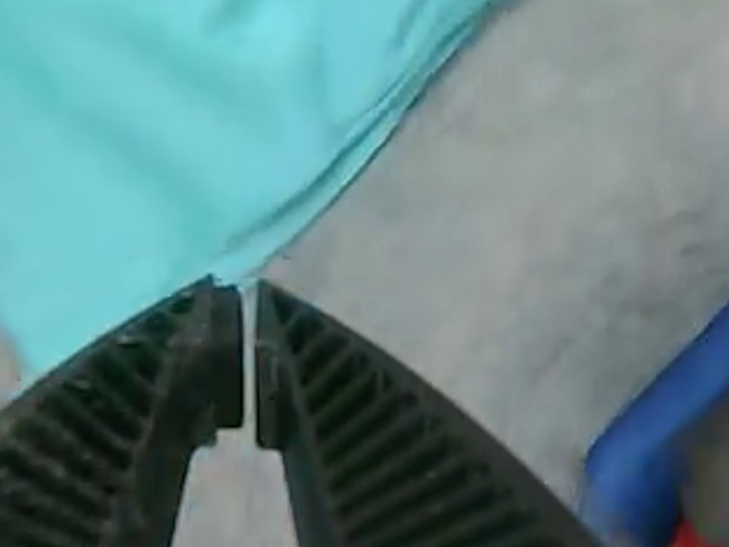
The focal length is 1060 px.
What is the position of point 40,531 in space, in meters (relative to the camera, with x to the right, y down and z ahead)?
(-0.028, 0.022, 0.092)

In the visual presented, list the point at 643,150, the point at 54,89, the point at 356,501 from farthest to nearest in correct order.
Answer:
the point at 643,150
the point at 54,89
the point at 356,501

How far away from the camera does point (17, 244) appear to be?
0.876ft

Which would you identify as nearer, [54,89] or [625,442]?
[54,89]

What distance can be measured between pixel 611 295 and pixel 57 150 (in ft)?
0.510

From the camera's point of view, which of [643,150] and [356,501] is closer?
[356,501]

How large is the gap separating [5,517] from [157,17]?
189 millimetres

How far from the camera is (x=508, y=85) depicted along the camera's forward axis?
282 millimetres

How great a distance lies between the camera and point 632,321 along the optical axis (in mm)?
305

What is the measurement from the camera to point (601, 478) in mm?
293

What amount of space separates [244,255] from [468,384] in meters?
0.073

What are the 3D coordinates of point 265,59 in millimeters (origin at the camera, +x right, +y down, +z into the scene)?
(-25, -55, 267)

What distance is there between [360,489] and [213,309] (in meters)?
0.039

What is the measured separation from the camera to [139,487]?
100 millimetres

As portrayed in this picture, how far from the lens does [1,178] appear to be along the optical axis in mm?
262

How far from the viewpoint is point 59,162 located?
0.264 meters

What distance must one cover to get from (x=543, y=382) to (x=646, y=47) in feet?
0.315

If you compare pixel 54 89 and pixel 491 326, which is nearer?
pixel 54 89

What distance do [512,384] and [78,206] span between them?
0.422 feet

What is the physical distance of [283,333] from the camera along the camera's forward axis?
0.411 ft

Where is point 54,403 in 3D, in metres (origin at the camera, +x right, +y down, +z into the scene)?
(-0.031, 0.013, 0.108)

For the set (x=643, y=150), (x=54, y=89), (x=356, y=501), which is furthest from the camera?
(x=643, y=150)

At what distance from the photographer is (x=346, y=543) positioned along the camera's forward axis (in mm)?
96
